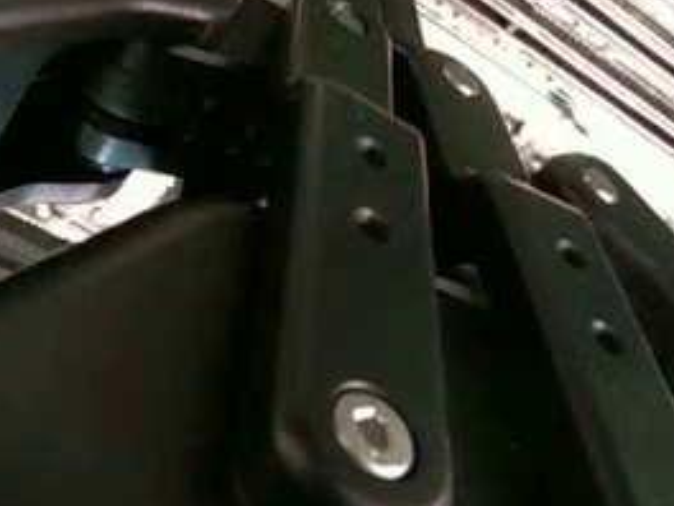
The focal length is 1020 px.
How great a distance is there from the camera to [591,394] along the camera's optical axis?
8.8cm

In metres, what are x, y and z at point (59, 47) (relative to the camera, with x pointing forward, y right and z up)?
(0.102, -0.029, 0.021)

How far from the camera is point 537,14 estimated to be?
0.166 m

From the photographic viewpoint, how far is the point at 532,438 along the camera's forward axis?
0.091 meters

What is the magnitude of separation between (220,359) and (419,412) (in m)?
0.016

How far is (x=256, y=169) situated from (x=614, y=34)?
8.6cm

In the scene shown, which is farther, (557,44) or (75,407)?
(557,44)

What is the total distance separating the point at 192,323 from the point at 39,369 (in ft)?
0.048

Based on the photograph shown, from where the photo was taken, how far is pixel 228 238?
0.297 ft

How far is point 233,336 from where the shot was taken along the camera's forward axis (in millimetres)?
82

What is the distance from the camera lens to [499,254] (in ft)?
0.339

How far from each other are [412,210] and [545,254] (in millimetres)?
16

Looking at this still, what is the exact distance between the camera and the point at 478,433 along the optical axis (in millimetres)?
88

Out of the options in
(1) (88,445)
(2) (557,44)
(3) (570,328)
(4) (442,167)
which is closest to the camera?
(1) (88,445)

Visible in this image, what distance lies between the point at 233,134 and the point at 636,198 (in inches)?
2.05

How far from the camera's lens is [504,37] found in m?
0.169

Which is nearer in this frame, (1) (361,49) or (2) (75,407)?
(2) (75,407)

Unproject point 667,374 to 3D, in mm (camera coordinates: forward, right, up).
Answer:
(117, 37, -13)

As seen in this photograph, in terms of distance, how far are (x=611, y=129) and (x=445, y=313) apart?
0.097m

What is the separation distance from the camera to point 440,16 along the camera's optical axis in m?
0.166

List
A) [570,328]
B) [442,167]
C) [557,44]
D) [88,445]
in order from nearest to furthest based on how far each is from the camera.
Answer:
1. [88,445]
2. [570,328]
3. [442,167]
4. [557,44]

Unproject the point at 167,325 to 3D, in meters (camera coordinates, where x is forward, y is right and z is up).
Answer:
(0.079, -0.013, -0.006)

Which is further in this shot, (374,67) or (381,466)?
(374,67)
